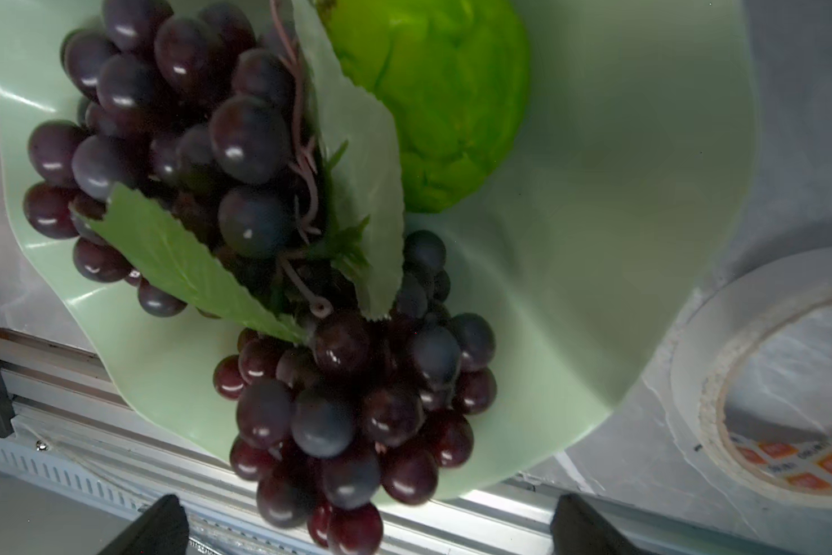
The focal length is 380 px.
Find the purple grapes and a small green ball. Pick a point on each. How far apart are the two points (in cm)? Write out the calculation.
Purple grapes: pixel (326, 403), depth ≈ 10.0 cm
Small green ball: pixel (437, 81), depth ≈ 9.2 cm
Gap across the image ≈ 8.0 cm
Depth gap = 10.0 - 9.2 = 0.8 cm
Distance = √(gap across the image² + depth gap²) = √(8.0² + 0.8²) = 8.0 cm
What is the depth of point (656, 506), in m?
0.20
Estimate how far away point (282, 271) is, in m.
0.12
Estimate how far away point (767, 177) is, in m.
0.14
